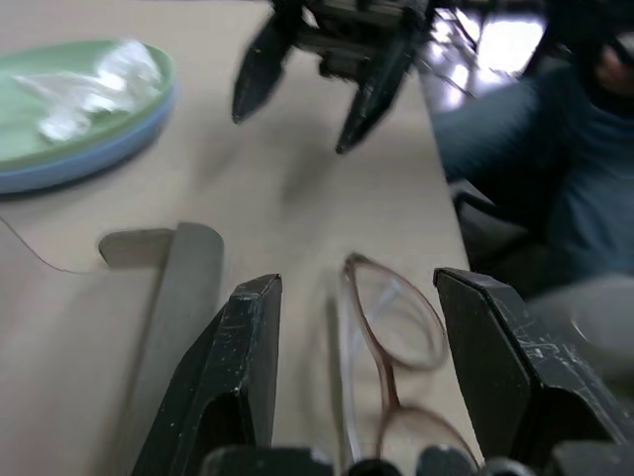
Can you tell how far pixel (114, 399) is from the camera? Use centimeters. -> 14.4 centimeters
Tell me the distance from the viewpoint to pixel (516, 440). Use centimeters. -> 6.4 centimeters
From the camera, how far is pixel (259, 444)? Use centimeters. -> 6.7 centimeters
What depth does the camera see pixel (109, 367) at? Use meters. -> 0.152 meters
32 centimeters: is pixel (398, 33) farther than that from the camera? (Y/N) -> N
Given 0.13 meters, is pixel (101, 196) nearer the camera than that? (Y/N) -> N
